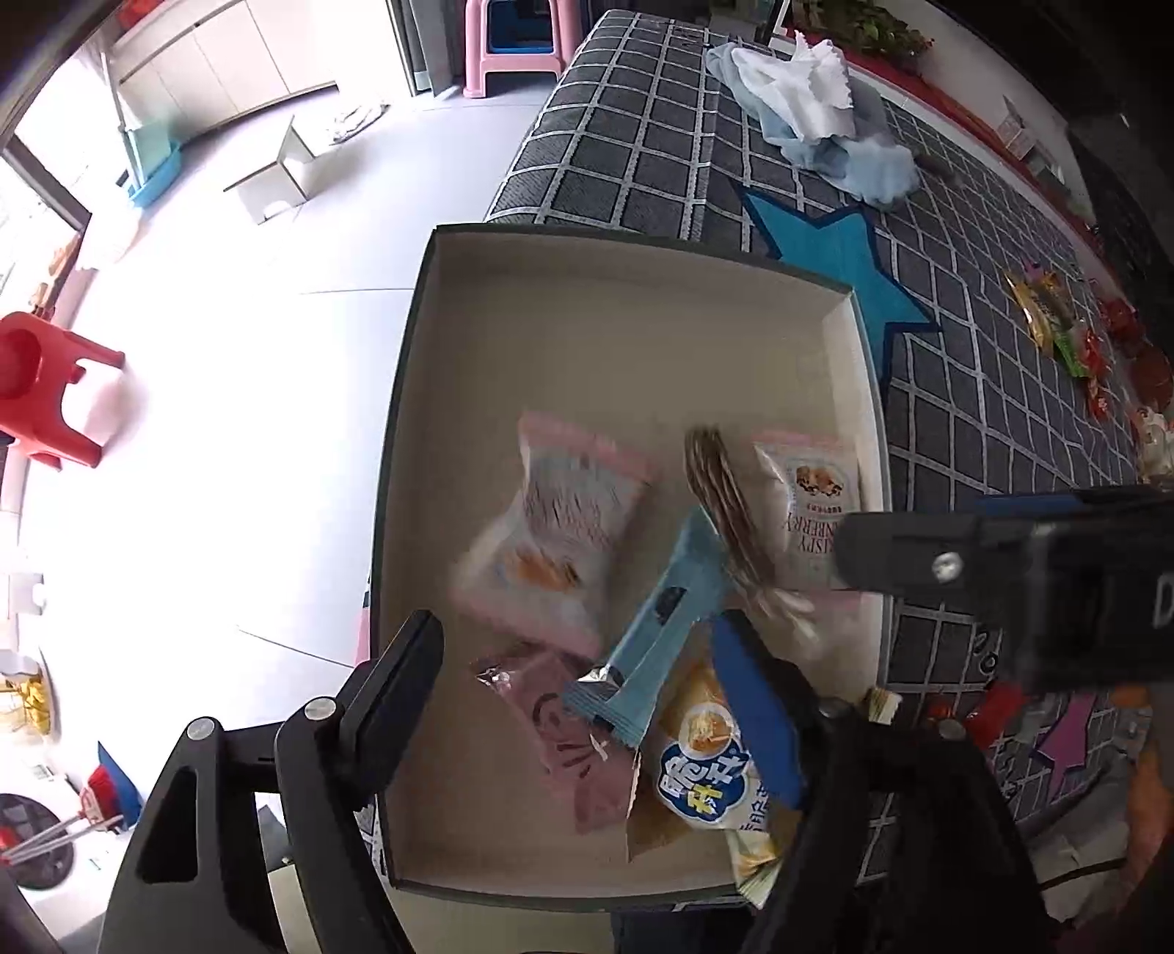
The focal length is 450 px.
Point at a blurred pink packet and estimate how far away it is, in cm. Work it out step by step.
Pixel: (549, 535)
Edge pixels: (517, 636), (599, 435)
Size in pixels = √((599 − 517)² + (636 − 435)²) = 217 px
True size ≈ 7.8 cm
Distance from the camera = focal length × true size ÷ size in pixels = 450 × 7.8 ÷ 217 = 16.2 cm
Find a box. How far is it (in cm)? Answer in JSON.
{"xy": [410, 411], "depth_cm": 15.6}
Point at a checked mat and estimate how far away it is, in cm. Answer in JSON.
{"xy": [954, 411], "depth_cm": 20.4}
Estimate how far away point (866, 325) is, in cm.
20.6
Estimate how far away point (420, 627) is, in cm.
10.0
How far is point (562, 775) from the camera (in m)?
0.147
